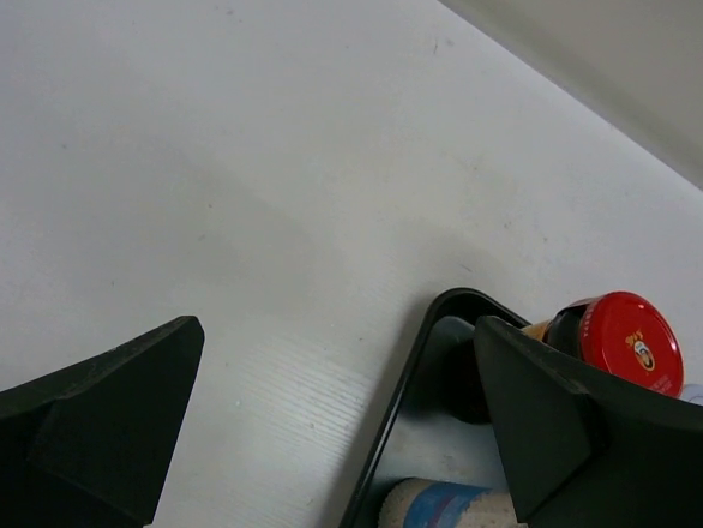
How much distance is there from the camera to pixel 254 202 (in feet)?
1.115

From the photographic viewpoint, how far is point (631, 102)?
529 millimetres

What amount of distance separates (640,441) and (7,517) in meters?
0.093

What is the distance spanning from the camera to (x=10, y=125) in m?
0.298

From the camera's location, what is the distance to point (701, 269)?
1.647 feet

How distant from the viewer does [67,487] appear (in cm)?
8.1

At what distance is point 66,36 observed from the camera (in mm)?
331

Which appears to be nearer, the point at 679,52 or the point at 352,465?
the point at 352,465

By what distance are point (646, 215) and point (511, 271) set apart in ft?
0.686

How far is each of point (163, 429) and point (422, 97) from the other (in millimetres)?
389

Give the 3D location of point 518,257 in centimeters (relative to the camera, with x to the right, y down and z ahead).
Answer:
(14.8, -0.6, 41.2)

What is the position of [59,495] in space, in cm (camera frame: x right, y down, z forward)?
(-5.0, 4.0, 7.9)

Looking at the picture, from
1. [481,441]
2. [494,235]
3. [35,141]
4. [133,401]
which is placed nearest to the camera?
[133,401]

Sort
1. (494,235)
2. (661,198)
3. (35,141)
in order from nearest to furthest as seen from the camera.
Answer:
(35,141) < (494,235) < (661,198)

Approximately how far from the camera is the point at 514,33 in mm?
514

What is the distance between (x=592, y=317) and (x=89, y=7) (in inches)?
15.68

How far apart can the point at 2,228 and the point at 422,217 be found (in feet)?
0.952

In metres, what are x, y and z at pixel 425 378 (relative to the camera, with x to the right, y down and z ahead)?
(0.054, 0.084, 0.341)

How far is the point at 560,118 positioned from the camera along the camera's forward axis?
500 millimetres

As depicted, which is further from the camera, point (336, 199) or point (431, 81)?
point (431, 81)

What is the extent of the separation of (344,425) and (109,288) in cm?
17.3

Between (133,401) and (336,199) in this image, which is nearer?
(133,401)

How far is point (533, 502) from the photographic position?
10.2 cm
